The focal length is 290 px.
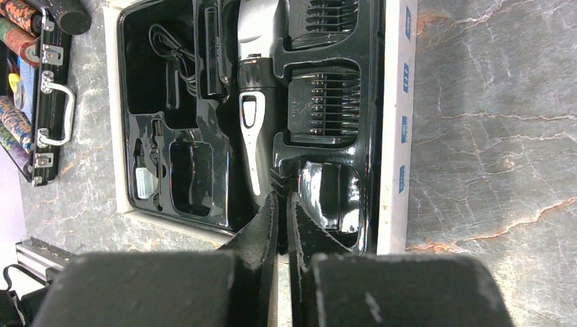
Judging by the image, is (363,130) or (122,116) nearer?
(363,130)

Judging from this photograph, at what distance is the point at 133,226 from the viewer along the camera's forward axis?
409 mm

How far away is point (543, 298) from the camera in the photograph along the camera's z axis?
16.8 centimetres

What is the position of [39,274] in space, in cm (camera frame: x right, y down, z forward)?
(-53.1, 23.6, 62.5)

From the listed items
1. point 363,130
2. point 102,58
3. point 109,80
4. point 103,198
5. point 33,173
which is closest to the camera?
point 363,130

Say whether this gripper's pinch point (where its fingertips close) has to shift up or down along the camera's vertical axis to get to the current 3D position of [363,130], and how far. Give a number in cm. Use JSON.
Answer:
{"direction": "up", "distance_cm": 3.6}

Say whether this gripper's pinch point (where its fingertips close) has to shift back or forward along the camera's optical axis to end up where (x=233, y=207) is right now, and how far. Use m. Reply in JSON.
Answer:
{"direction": "forward", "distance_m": 0.080}

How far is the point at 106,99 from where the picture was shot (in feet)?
1.353

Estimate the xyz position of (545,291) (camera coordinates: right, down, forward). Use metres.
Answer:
(0.149, 0.073, 0.168)

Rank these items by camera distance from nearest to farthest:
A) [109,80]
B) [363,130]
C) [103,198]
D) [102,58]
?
[363,130] < [109,80] < [102,58] < [103,198]

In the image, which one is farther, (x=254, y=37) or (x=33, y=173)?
(x=33, y=173)

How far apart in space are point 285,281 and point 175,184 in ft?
0.735

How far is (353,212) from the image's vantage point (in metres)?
0.172

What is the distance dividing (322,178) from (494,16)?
13.6cm

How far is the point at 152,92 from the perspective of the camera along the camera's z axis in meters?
0.306

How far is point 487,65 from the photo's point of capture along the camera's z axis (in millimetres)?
171

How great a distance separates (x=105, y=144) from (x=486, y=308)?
1.616ft

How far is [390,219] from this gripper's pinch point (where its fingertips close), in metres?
0.057

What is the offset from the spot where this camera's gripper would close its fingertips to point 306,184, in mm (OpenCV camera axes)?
(14, -4, 42)

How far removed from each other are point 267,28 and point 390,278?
199 millimetres

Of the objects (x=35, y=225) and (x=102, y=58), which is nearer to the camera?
(x=102, y=58)

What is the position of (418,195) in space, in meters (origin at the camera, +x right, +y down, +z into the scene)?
(0.090, 0.021, 0.200)

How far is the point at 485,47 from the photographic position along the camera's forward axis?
17.1 cm

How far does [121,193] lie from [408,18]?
0.297 meters

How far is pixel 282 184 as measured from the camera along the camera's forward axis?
0.203m

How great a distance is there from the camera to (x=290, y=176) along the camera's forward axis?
0.650 feet

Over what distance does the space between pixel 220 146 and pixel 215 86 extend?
0.157 feet
